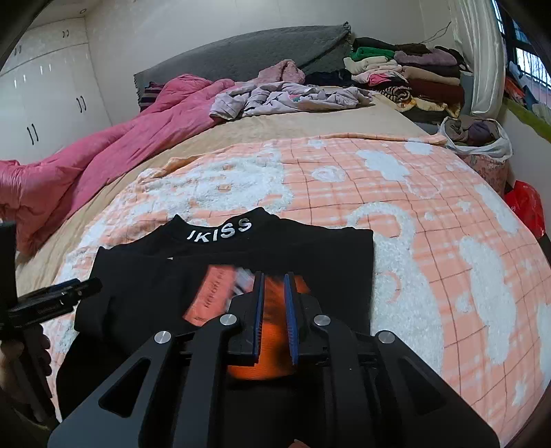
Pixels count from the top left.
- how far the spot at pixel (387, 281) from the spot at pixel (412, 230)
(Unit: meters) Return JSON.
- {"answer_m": 0.093}
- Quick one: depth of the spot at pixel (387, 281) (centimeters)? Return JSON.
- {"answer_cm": 19.6}
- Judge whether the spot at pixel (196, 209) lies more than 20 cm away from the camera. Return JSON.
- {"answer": true}
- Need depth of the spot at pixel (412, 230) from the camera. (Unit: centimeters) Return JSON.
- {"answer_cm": 23.9}
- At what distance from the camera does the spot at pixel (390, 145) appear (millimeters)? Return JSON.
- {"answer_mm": 446}
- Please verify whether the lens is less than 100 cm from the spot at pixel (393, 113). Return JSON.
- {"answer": true}
